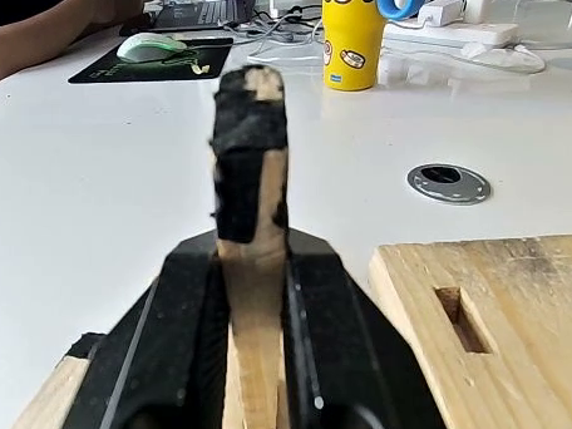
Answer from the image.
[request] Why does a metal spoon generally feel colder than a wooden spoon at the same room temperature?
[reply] Metal conducts heat away from the hand more quickly than wood does.
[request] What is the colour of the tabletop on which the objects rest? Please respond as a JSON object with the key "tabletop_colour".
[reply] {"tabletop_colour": "white"}
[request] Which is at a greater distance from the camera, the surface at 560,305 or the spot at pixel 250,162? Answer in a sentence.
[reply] Of the two, the surface at 560,305 and the spot at pixel 250,162, the farther is the surface at 560,305.
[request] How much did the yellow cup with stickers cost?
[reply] The price of the yellow cup cannot be determined from the photo.
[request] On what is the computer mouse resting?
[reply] On a black mouse pad.
